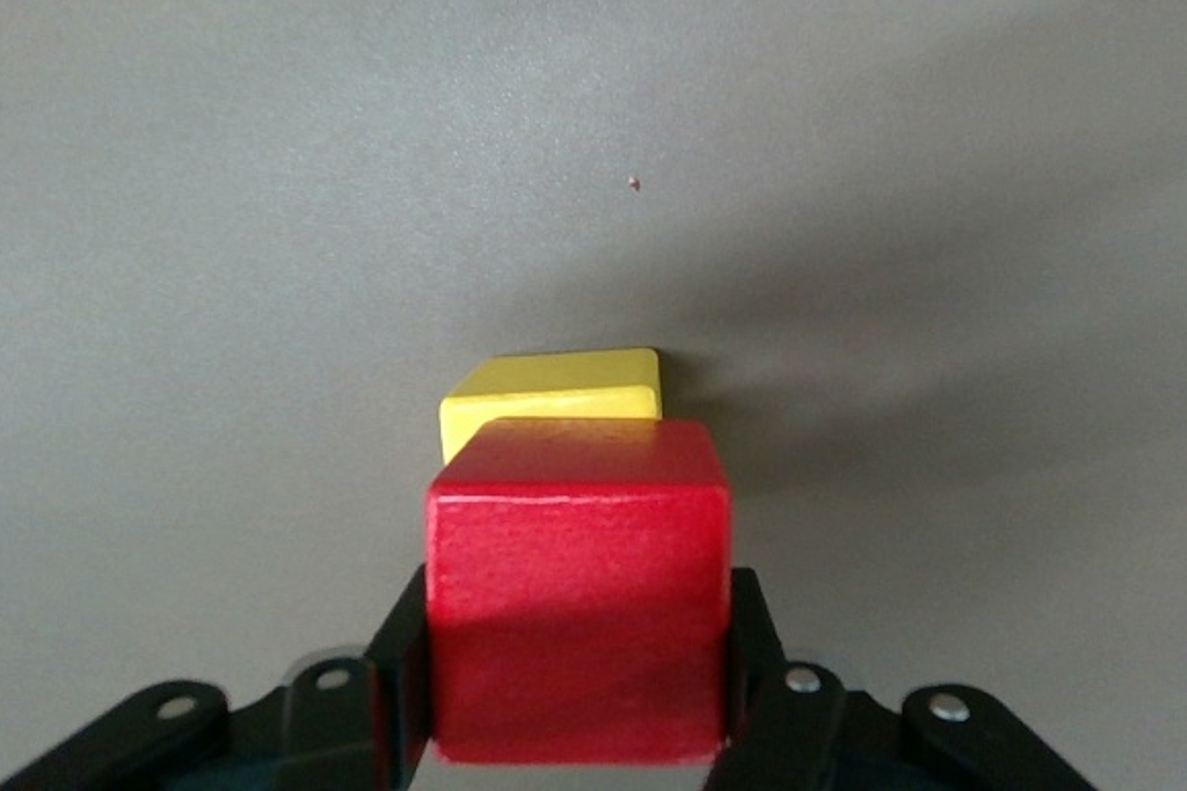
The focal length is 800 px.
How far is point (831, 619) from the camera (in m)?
0.23
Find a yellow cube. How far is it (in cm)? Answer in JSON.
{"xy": [552, 388], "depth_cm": 18.9}
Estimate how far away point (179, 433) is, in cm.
23.0
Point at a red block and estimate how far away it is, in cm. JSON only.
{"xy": [579, 587], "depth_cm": 13.2}
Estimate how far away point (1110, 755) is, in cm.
24.0
